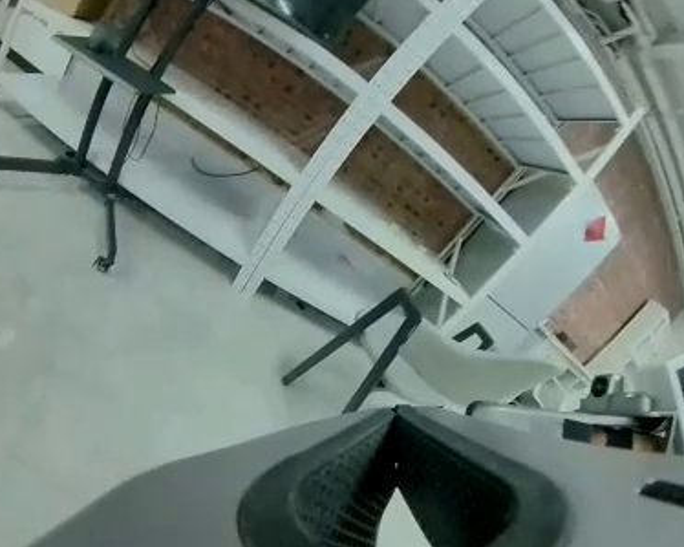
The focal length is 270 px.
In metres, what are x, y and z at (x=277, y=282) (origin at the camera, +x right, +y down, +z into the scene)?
(-0.291, 0.040, 1.244)

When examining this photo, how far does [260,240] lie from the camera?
1150 mm

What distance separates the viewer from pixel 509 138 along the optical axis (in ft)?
4.24

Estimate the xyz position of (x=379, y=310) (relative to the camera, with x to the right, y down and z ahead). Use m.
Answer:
(0.099, 0.099, 0.735)

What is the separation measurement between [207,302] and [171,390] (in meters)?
0.42

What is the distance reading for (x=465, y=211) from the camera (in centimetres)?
171.4

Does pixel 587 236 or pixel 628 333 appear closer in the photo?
pixel 587 236

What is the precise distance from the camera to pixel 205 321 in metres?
1.02

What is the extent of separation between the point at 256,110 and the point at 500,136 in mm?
1435

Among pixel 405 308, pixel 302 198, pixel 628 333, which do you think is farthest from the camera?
pixel 628 333

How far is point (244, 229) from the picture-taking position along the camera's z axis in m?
1.36

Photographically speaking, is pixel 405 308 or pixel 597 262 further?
pixel 597 262

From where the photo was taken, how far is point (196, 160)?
1584 millimetres

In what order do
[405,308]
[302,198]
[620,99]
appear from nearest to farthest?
[405,308], [302,198], [620,99]

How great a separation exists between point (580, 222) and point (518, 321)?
0.66 metres

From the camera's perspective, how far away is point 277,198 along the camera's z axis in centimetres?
169.4

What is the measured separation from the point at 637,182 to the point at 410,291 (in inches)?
89.42

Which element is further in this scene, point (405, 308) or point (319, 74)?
point (319, 74)

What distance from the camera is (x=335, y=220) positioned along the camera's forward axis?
1.76 metres

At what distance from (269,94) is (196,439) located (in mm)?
1660

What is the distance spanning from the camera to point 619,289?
6.573ft

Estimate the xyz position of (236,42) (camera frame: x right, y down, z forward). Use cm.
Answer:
(-64.9, -129.9, 130.3)

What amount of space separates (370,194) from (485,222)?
780 millimetres
